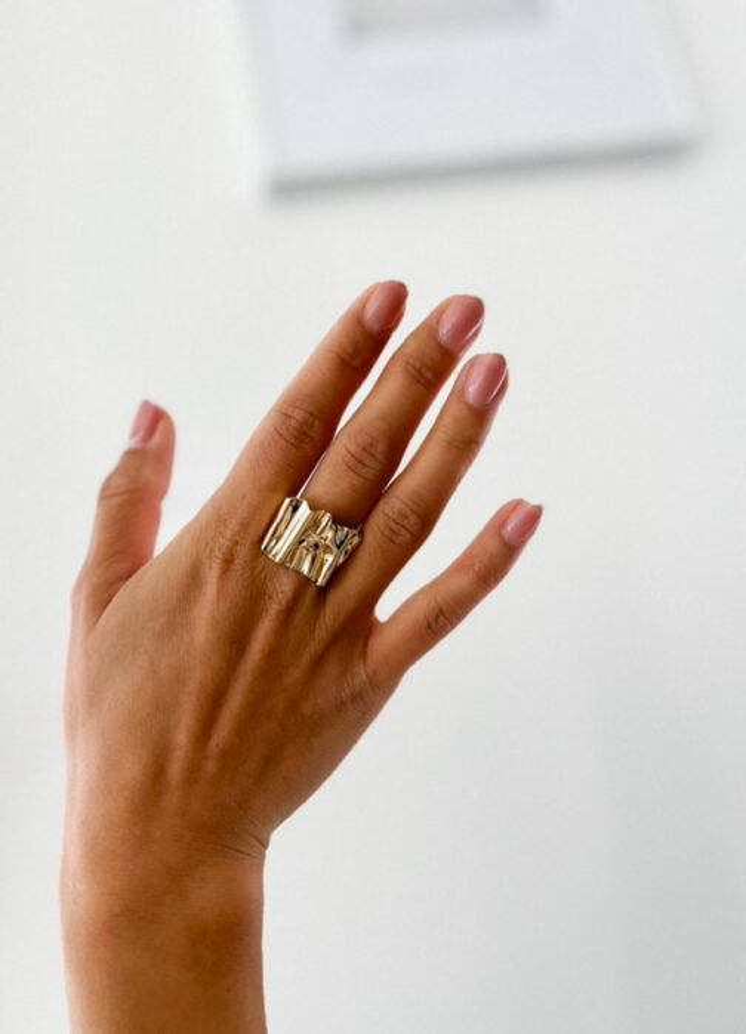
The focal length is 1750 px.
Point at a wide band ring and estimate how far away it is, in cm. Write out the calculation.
Location: (308, 540)
Edges: (270, 525), (348, 555)
Size in the image = √((348 − 270)² + (555 − 525)²) = 84 px
Actual size ≈ 2.4 cm
Depth = focal length × actual size / size in the image = 1750 × 2.4 / 84 = 50.0 cm
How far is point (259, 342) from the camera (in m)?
0.670
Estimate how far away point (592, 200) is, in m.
0.716
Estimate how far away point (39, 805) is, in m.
0.576
